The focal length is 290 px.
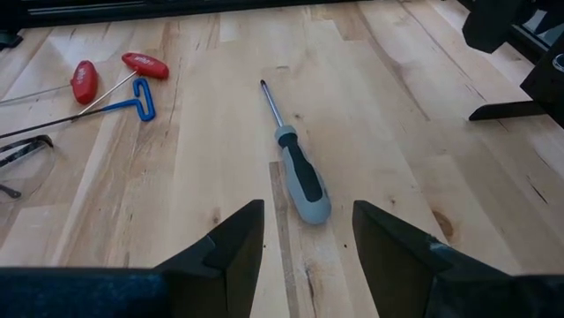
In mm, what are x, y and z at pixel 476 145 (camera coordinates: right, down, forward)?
(194, -15, 284)

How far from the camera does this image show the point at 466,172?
0.865ft

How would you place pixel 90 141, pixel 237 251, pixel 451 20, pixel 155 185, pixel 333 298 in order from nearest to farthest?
pixel 237 251
pixel 333 298
pixel 155 185
pixel 90 141
pixel 451 20

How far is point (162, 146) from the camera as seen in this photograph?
29.2cm

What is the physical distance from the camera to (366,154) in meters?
0.28

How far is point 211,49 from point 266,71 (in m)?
0.10

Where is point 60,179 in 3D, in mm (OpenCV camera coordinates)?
(-211, 18, 267)

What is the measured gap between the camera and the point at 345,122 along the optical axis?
30.7cm

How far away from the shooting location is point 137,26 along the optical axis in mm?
451

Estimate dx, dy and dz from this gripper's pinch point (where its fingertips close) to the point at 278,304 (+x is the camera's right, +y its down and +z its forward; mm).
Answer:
(-14, 82, 89)

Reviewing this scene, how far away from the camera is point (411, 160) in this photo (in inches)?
10.80

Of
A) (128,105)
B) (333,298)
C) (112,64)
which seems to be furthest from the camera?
(112,64)

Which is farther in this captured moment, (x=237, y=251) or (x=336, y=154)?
(x=336, y=154)

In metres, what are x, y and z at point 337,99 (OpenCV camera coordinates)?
(0.062, -0.071, 0.331)

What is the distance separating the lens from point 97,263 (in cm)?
21.8

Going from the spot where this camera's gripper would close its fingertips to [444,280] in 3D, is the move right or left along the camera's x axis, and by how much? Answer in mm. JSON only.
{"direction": "right", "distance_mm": 21}

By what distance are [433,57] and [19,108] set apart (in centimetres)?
51.8

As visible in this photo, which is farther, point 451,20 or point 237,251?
point 451,20

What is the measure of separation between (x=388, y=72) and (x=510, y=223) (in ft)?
0.70

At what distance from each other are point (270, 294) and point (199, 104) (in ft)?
0.73

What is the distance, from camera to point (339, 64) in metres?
0.37

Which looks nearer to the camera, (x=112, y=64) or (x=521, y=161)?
(x=521, y=161)

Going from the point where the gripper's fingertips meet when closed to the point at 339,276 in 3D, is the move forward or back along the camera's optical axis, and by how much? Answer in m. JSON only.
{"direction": "forward", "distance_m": 0.100}

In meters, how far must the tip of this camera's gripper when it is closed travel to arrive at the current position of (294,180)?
0.13

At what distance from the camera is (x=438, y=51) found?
38.9 centimetres

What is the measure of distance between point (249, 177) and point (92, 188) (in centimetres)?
14.6

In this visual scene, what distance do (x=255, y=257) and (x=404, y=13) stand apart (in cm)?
50.3
